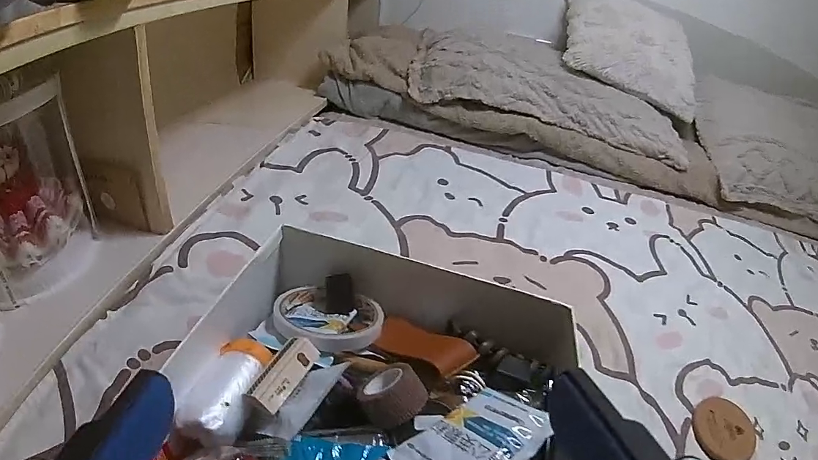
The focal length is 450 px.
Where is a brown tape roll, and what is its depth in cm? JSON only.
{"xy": [392, 395], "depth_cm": 26.9}
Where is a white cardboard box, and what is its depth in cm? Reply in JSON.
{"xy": [534, 326], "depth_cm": 35.6}
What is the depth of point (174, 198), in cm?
57.3
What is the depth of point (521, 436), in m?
0.239
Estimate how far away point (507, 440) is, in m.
0.238
